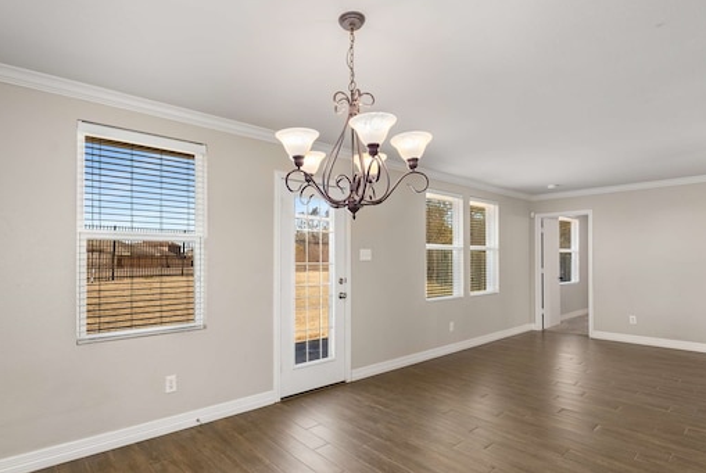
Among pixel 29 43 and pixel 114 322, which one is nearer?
pixel 29 43

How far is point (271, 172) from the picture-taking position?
3.59 metres

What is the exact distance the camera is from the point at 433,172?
5.28 metres

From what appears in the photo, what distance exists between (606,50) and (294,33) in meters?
1.74

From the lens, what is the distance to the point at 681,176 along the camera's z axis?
5.82 meters

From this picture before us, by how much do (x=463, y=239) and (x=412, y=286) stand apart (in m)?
1.35

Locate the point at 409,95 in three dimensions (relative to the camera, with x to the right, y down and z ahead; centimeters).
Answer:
(39, -99, 288)

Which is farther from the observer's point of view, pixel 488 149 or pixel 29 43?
pixel 488 149

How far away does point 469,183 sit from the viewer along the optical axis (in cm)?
592

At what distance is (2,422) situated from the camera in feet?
7.08

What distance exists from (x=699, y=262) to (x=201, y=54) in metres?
6.80

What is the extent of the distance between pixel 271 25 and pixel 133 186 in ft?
5.23

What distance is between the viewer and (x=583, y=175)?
5.66 metres

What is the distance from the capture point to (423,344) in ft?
16.5

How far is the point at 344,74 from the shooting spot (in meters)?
2.52

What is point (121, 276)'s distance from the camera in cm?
270

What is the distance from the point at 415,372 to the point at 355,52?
11.5ft

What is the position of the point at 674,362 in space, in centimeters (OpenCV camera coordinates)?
(397, 159, 506)

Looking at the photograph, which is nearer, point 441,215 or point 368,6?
point 368,6

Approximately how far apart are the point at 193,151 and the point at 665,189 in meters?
6.54

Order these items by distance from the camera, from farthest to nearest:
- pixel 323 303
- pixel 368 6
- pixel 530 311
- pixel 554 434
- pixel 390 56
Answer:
pixel 530 311 → pixel 323 303 → pixel 554 434 → pixel 390 56 → pixel 368 6

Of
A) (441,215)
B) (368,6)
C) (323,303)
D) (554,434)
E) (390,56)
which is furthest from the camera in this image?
(441,215)

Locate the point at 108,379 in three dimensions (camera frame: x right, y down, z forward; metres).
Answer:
(-1.72, 1.01, 2.57)
